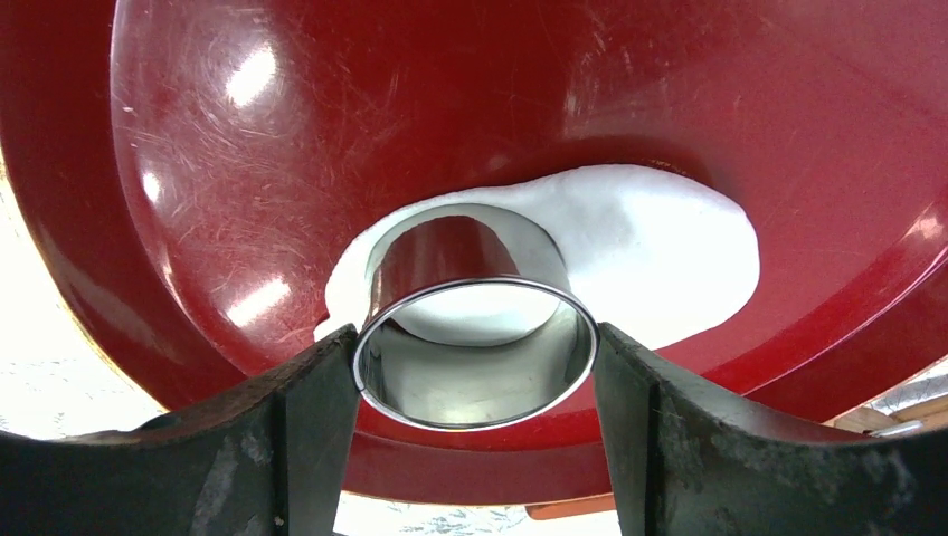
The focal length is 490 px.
If air were blown at the white dough at pixel column 653, row 235 from the photo's middle outward, which way would the white dough at pixel column 653, row 235 be pushed, right or left? Right.
If the gripper and the white dough at pixel column 653, row 235 were listed in the camera's left-to-right order, would the white dough at pixel column 653, row 235 come first? No.
